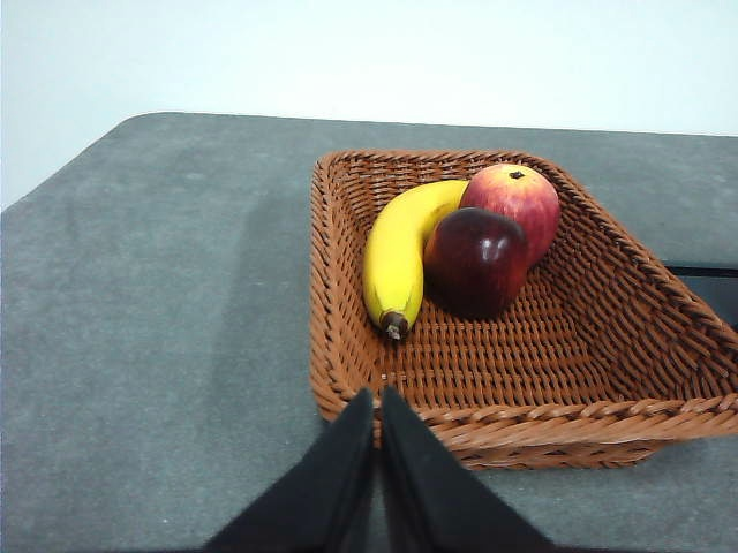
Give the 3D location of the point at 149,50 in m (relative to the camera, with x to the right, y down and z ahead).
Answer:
(-0.276, -0.275, 0.636)

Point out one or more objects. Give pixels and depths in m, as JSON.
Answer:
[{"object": "wicker basket", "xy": [646, 334], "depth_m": 0.276}, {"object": "red-orange fruit", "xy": [517, 198], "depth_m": 0.337}, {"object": "dark red-purple fruit", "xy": [479, 258], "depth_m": 0.298}, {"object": "banana", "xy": [397, 249], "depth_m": 0.319}]

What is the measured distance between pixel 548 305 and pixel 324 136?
39.6 cm

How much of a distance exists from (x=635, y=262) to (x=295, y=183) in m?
0.327

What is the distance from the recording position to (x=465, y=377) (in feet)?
0.930

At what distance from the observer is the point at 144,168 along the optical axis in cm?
52.9

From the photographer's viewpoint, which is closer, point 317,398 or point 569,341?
point 317,398

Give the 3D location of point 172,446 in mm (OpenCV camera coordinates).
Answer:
(-98, 81, 250)

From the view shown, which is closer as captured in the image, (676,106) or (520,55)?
(520,55)

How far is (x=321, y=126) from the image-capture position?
2.219 feet

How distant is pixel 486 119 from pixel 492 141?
0.060m

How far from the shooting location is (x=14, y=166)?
70.8 centimetres

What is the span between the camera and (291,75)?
0.662m

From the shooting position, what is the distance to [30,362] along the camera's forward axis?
11.50 inches

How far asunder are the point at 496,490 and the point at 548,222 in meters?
0.179

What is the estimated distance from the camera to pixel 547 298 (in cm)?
34.9

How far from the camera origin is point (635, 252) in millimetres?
302

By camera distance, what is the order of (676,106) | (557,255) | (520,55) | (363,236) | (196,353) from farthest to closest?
(676,106) → (520,55) → (363,236) → (557,255) → (196,353)
